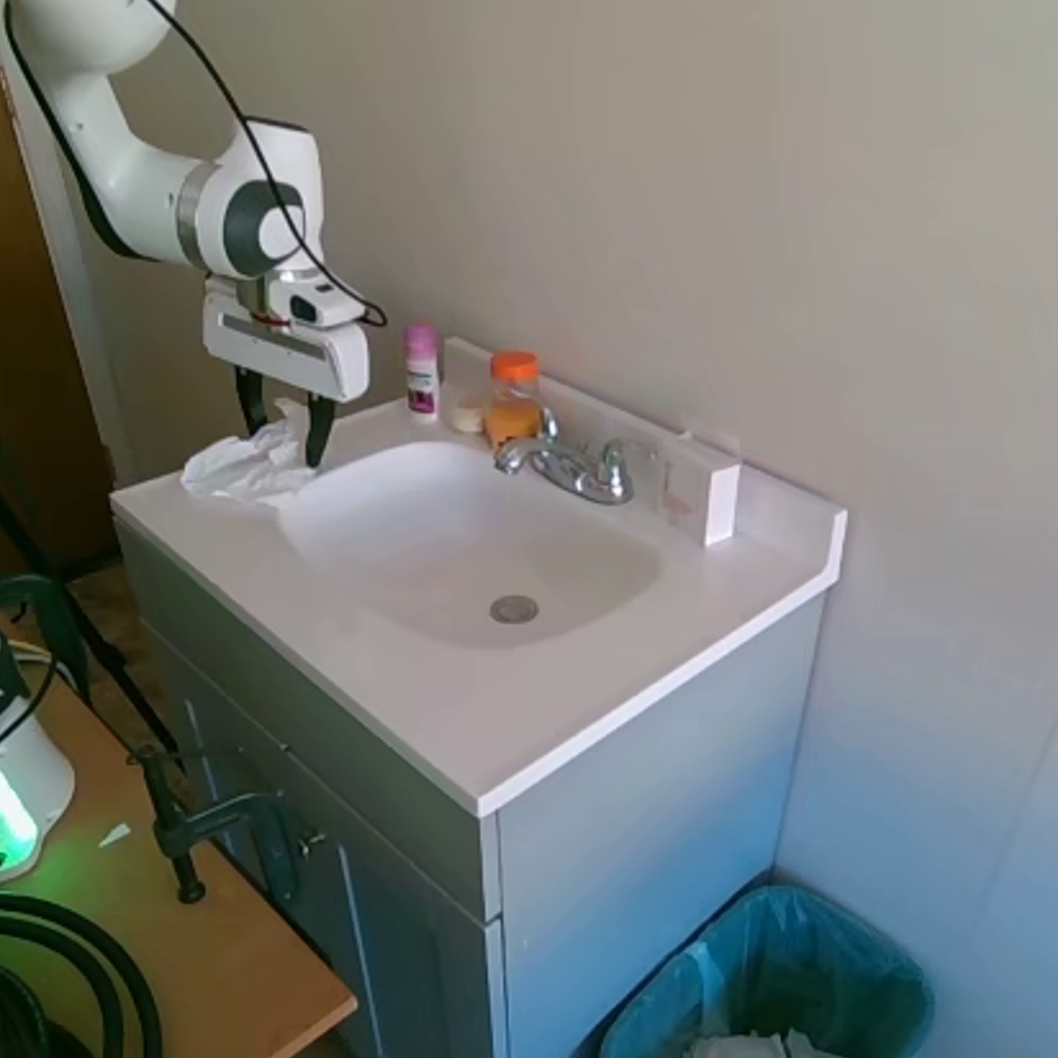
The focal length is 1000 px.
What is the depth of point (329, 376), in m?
1.03
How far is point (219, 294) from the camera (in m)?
1.05
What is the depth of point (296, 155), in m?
0.94
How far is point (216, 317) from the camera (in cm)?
107.1
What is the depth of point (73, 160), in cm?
85.8
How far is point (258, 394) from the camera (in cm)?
111.9
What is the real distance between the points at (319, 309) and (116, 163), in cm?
20.5
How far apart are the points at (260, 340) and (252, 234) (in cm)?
18.4
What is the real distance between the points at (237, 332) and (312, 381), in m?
0.10
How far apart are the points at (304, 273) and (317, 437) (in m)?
0.17
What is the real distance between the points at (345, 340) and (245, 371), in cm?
15.4
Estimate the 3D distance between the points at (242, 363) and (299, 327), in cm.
11.4
